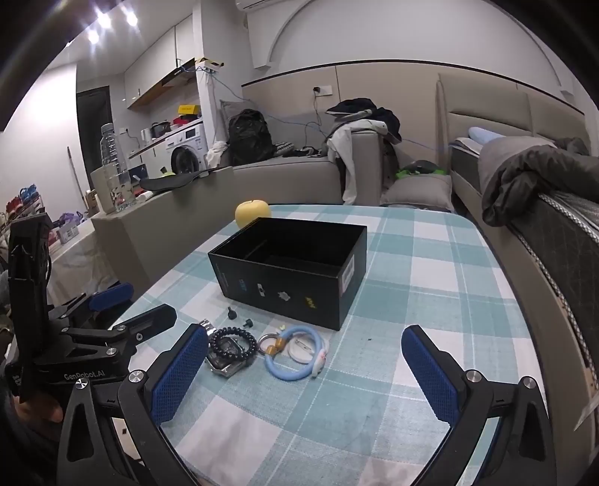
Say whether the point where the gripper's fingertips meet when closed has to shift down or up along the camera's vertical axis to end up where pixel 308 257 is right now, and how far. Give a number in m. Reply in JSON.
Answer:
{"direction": "up", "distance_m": 0.038}

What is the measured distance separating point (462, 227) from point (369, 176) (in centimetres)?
99.1

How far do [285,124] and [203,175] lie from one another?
158.6 centimetres

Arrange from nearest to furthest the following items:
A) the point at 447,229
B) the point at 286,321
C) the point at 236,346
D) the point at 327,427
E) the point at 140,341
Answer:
the point at 140,341
the point at 327,427
the point at 236,346
the point at 286,321
the point at 447,229

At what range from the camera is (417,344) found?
0.290 ft

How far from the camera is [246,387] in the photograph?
0.625 feet

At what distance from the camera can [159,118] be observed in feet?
7.70

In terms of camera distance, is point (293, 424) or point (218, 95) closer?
point (293, 424)

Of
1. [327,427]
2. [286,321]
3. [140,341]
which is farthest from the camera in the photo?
[286,321]

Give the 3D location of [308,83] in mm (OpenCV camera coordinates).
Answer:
(17, -1590, 1645)

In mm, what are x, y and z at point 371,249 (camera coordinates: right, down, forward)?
(110, -16, 378)

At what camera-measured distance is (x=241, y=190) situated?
5.483 feet

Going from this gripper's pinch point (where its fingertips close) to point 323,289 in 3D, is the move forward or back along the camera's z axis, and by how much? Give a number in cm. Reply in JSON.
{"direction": "forward", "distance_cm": 9.0}

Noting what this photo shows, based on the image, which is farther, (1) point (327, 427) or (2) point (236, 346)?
(2) point (236, 346)

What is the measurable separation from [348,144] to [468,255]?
43.20 inches

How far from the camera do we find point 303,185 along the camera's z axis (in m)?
1.47

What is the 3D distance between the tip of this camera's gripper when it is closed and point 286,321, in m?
0.14

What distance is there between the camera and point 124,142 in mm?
2205

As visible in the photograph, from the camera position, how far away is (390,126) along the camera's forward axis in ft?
4.00

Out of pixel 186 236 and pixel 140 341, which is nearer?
pixel 140 341

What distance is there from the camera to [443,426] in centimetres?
12.8

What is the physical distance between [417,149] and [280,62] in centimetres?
153.8

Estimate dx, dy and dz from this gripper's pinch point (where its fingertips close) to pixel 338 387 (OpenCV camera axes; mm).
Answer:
(28, 79, 54)

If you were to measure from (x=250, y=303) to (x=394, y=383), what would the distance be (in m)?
0.20

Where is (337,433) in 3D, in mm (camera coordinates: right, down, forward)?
(25, 140, 145)

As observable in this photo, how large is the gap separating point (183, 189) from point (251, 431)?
501 millimetres

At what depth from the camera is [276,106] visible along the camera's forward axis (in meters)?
1.84
